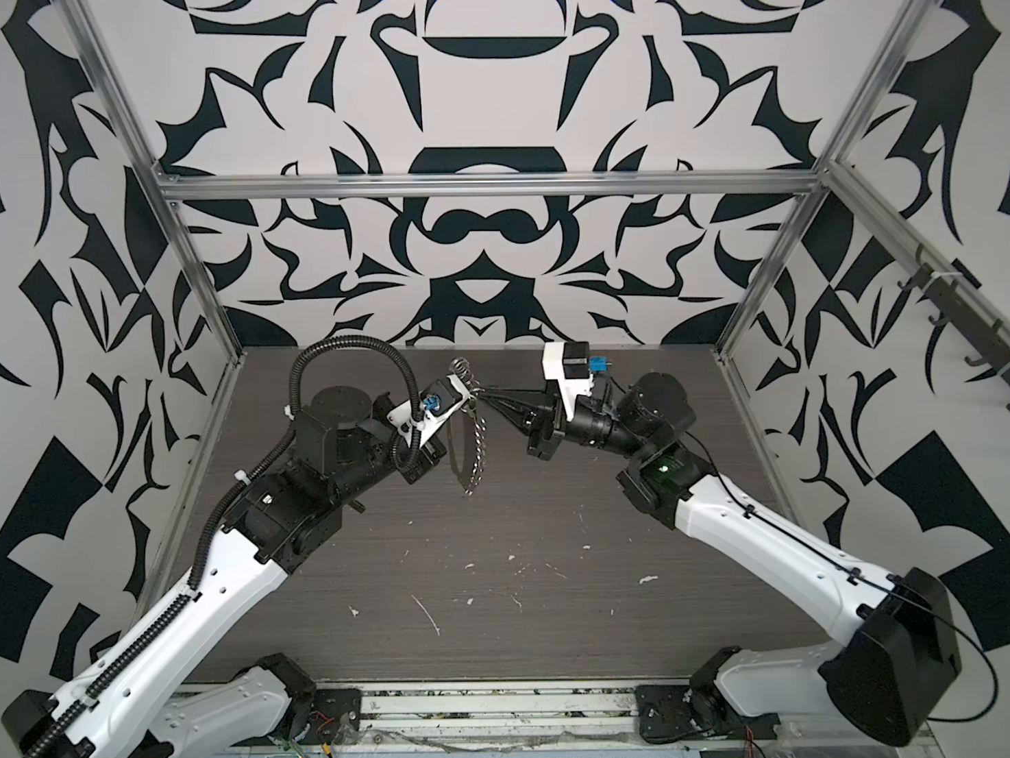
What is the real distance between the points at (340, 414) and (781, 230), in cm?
99.6
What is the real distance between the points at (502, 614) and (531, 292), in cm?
68.1
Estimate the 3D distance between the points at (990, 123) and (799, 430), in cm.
53.6
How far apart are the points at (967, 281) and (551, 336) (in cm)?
72.1
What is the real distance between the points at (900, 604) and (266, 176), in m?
1.059
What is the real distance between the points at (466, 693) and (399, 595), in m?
0.184
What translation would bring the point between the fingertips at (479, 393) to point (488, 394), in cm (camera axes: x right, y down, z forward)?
0.9, 0.1, -0.9
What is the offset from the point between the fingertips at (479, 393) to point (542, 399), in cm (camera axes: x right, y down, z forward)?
6.9, 0.7, -3.3
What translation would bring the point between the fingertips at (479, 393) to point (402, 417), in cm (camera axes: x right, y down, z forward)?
-8.8, 2.7, -4.2
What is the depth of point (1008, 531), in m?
0.637
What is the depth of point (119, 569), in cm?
73.5
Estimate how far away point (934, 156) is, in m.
0.734
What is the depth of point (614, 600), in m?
0.865
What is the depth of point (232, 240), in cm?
104.2
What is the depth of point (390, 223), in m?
1.030
